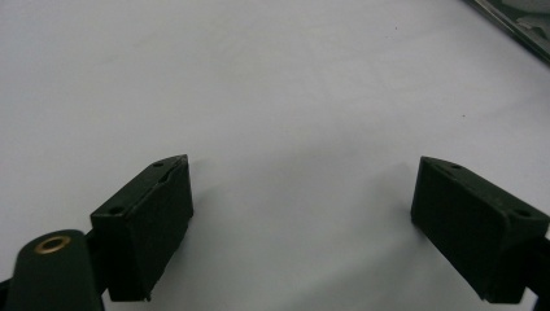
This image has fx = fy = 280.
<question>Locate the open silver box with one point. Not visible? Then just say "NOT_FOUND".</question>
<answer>NOT_FOUND</answer>
<question>Give the pixel coordinates of the bare white table. Not visible? Then just say "NOT_FOUND".</question>
<answer>column 273, row 97</answer>
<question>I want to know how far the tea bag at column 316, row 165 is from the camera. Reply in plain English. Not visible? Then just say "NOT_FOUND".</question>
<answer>NOT_FOUND</answer>
